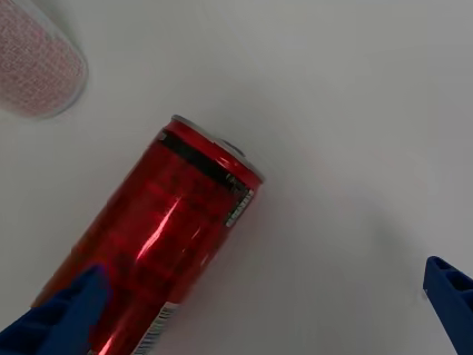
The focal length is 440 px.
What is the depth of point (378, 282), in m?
0.208
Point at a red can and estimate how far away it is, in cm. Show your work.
Position in the image: (184, 197)
Edge pixels: (98, 215), (194, 281)
Apparent size = sqrt((194 - 98)**2 + (281 - 215)**2) = 116 px
Actual size ~ 4.9 cm
Depth = focal length * actual size / apparent size = 440 * 4.9 / 116 = 18.6 cm
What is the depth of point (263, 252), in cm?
21.6
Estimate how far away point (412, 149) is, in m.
0.223
